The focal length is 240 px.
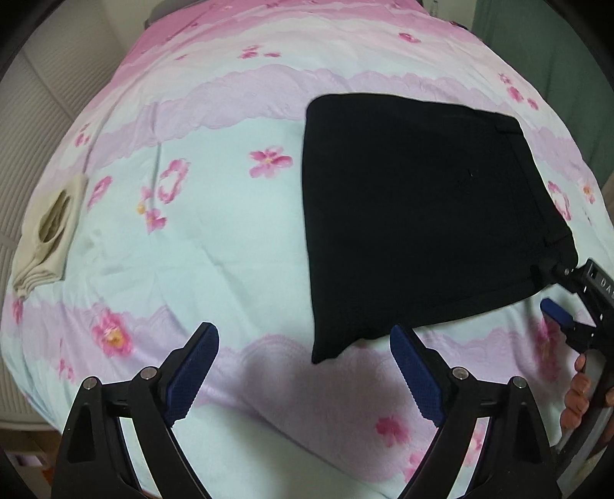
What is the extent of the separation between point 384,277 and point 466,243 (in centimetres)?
8.9

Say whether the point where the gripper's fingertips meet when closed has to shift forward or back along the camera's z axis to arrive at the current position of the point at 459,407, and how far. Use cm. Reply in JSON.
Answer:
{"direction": "back", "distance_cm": 7.8}

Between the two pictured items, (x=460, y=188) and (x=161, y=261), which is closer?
(x=460, y=188)

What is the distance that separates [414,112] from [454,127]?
0.052m

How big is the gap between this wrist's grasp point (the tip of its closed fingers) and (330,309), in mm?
56

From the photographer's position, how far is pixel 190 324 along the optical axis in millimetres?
201

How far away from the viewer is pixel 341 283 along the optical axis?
0.602 feet

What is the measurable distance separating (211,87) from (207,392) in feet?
1.391

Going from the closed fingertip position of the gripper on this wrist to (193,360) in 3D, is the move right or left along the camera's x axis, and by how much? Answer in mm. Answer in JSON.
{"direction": "left", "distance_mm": 46}

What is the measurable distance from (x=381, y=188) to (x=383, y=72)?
0.820ft

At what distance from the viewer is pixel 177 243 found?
0.227m

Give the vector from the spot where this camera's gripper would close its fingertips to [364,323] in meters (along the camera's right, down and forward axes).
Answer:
(0.047, 0.013, 0.048)

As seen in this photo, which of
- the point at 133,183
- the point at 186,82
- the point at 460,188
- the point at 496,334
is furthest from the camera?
the point at 186,82

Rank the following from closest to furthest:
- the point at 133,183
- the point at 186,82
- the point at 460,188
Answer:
the point at 460,188, the point at 133,183, the point at 186,82

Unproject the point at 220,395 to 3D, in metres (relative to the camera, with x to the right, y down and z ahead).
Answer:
(-0.078, 0.123, 0.183)

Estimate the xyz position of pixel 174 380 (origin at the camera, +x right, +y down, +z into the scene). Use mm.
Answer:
(-46, 42, 68)

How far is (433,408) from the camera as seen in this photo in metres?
0.062

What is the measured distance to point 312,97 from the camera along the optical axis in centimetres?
26.7

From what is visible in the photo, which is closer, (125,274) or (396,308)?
(396,308)

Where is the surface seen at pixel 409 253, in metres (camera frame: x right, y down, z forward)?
(0.086, -0.007, 0.182)

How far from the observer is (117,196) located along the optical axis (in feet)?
0.846

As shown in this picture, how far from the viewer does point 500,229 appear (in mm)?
180

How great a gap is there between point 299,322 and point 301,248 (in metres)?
0.063

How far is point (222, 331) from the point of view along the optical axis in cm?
19.6

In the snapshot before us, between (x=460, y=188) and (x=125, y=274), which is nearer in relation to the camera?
(x=460, y=188)

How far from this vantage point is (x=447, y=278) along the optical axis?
176 mm

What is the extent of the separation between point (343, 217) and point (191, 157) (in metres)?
0.209
